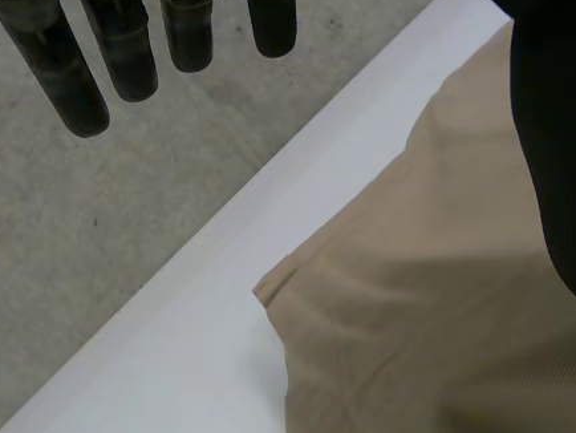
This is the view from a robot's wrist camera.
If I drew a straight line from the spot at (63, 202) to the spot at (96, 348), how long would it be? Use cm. 18.5 cm
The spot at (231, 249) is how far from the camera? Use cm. 57.4 cm
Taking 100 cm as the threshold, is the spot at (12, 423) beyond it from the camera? No
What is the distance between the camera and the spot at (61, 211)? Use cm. 64.6 cm
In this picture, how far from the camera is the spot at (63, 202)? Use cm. 64.5 cm
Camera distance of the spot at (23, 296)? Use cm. 63.9 cm
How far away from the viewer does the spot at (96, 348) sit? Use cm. 62.4 cm
